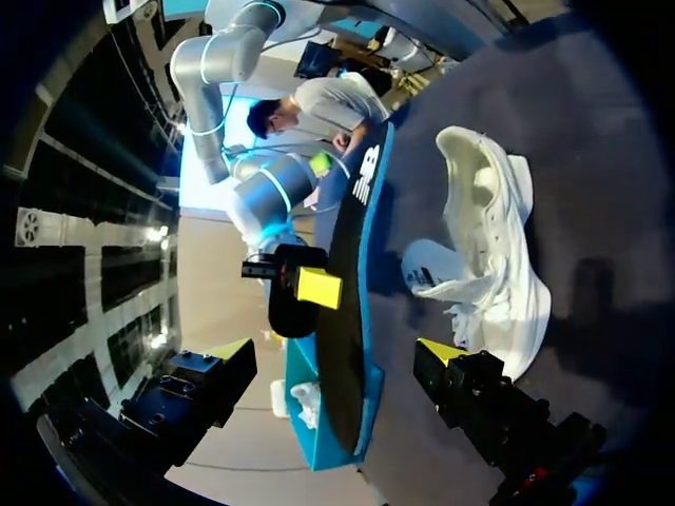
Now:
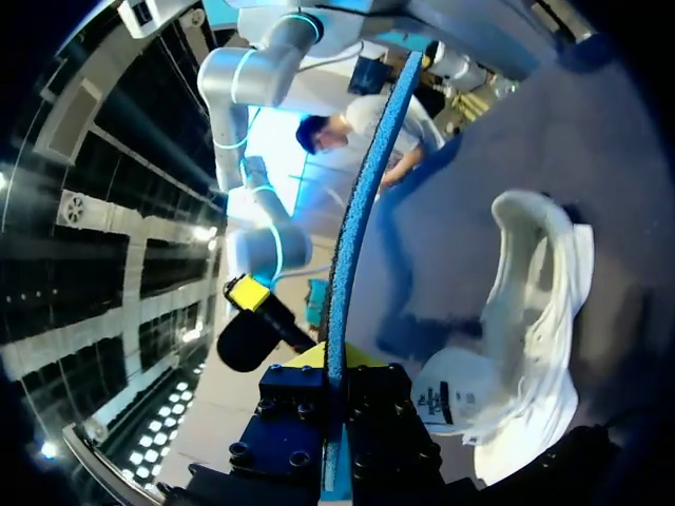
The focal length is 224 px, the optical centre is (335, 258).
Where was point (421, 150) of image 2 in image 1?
[366, 125]
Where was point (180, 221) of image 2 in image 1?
[132, 225]
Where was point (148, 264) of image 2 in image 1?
[105, 273]
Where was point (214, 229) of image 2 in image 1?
[165, 228]
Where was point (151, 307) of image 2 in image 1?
[115, 318]
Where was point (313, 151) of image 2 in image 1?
[265, 134]
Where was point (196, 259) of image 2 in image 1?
[151, 262]
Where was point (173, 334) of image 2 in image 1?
[141, 343]
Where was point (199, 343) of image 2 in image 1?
[168, 347]
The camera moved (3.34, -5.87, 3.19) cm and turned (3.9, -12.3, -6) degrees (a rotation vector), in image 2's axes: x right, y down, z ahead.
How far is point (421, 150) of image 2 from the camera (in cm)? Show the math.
In image 1: (366, 125)
Lens distortion: too large to triangulate
Depth by eye ≈ 89.3 cm
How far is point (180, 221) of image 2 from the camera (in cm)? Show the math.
In image 1: (132, 225)
Lens distortion: too large to triangulate
Depth by eye ≈ 469.4 cm
